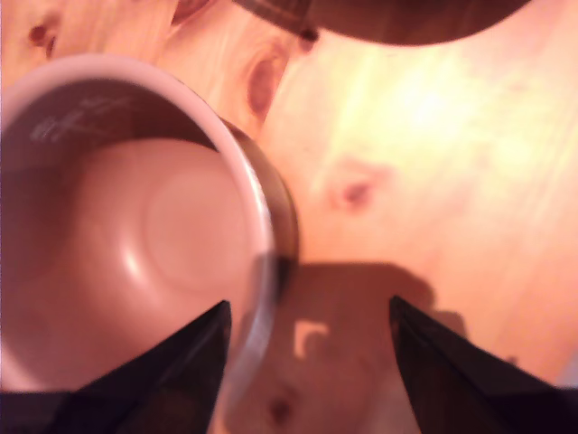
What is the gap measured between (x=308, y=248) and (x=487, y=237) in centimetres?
11.3

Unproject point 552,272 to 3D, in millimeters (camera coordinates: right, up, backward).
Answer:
(153, -34, -242)

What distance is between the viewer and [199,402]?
10.3 cm

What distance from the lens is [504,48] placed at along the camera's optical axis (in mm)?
247

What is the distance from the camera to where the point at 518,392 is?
0.072m

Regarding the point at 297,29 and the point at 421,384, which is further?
the point at 297,29

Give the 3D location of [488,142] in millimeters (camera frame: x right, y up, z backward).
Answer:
(119, 45, -250)

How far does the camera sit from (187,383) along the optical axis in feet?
0.314

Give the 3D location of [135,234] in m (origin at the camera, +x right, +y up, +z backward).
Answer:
(-0.116, -0.014, -0.304)

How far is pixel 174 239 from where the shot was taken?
301mm

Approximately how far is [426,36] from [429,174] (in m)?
0.087

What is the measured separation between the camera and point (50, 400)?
5.7cm

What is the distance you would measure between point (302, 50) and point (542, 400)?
0.264 meters

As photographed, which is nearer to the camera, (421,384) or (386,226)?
(421,384)

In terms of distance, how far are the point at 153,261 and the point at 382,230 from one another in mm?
168

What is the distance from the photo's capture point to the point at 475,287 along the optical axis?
25.4 cm

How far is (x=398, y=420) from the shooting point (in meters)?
0.271

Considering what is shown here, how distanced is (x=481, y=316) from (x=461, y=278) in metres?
0.025

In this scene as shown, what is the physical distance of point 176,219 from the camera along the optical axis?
300 mm

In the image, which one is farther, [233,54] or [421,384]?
[233,54]

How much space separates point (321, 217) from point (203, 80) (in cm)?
13.5
